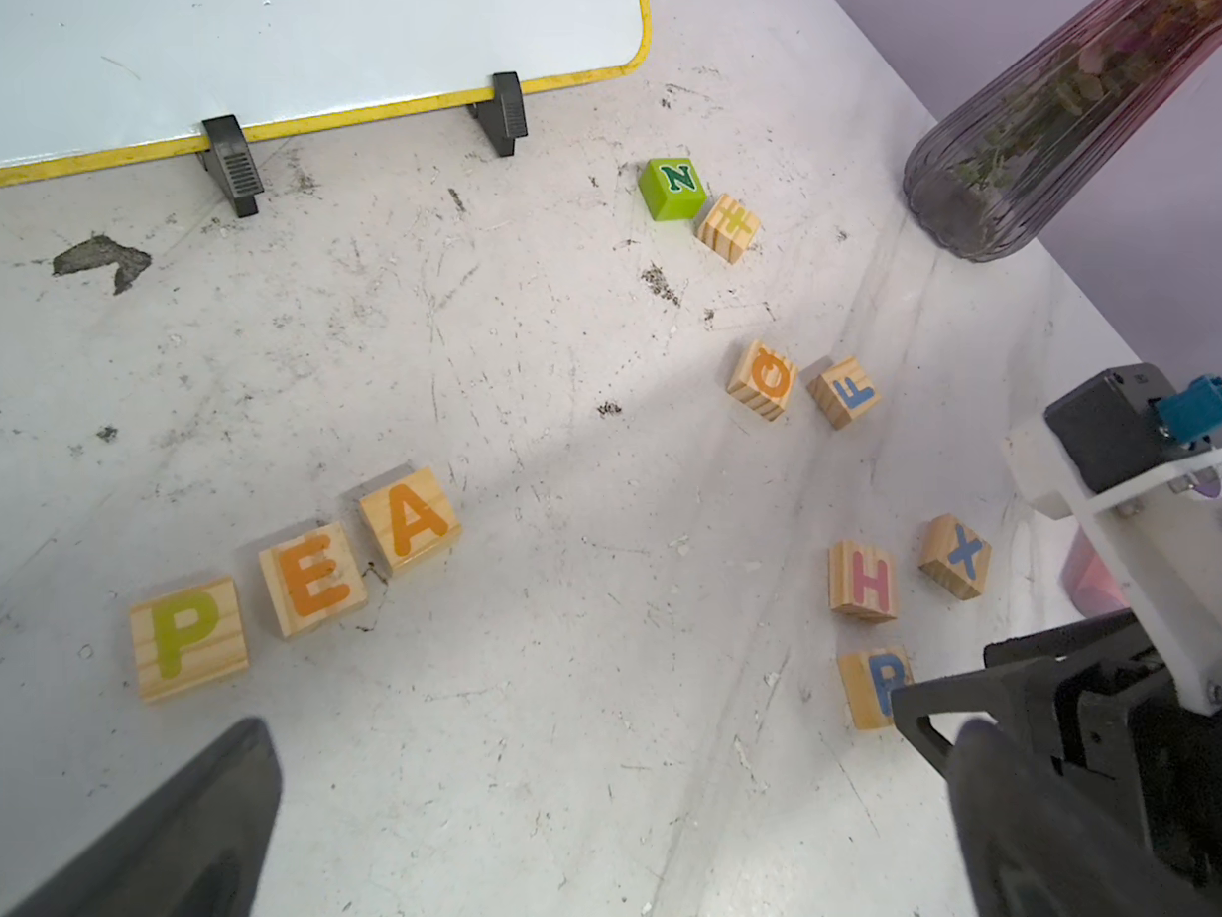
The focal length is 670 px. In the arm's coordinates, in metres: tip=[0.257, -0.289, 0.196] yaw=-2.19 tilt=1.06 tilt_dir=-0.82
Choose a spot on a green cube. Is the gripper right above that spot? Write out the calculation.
Green cube: pixel (673, 192)
Where the gripper would land: (452, 800)
Gap right in the picture ~ 0.086 m
Gap up in the picture ~ 0.283 m
Picture right, in the arm's axes = (cos(yaw), sin(yaw)) = (cos(-2.19), sin(-2.19)) = (-0.580, -0.814)
Picture up, in the arm's axes = (-sin(yaw), cos(yaw)) = (0.814, -0.580)
Move = gap right * picture right + gap up * picture up = 0.086 * (-0.580, -0.814) + 0.283 * (0.814, -0.580) = (0.180, -0.234) m
Goal = tip + move = (0.257, -0.289) + (0.180, -0.234) = (0.437, -0.523) m
Length of the move = sqrt(0.180**2 + (-0.234)**2) = 0.295 m
Lined up (within 0.02 m)? 0.295 >= 0.02, so no
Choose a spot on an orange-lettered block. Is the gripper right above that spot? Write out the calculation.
Orange-lettered block: pixel (410, 509)
Where the gripper would land: (452, 800)
Gap right in the picture ~ -0.031 m
Gap up in the picture ~ 0.091 m
Picture right, in the arm's axes = (cos(yaw), sin(yaw)) = (cos(-2.19), sin(-2.19)) = (-0.580, -0.814)
Picture up, in the arm's axes = (-sin(yaw), cos(yaw)) = (0.814, -0.580)
Move = gap right * picture right + gap up * picture up = -0.031 * (-0.580, -0.814) + 0.091 * (0.814, -0.580) = (0.092, -0.028) m
Goal = tip + move = (0.257, -0.289) + (0.092, -0.028) = (0.349, -0.317) m
Length of the move = sqrt(0.092**2 + (-0.028)**2) = 0.096 m
Lined up (within 0.02 m)? 0.096 >= 0.02, so no
